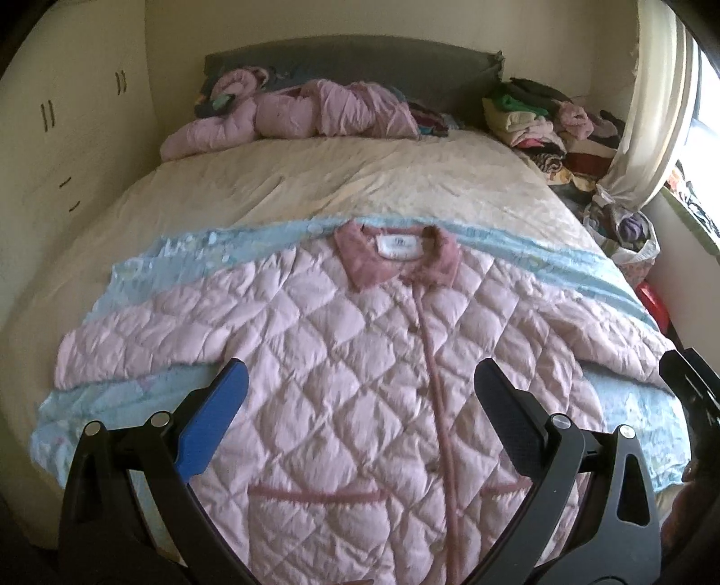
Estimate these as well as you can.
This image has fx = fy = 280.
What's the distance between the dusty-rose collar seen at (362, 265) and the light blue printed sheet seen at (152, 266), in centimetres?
48.6 centimetres.
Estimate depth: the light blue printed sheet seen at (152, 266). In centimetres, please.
51.2 centimetres.
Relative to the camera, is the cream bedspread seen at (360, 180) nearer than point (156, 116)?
Yes.
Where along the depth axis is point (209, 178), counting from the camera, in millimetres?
895 millimetres.
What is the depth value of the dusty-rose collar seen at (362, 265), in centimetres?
47.2 centimetres.
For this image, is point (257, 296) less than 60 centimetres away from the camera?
Yes.
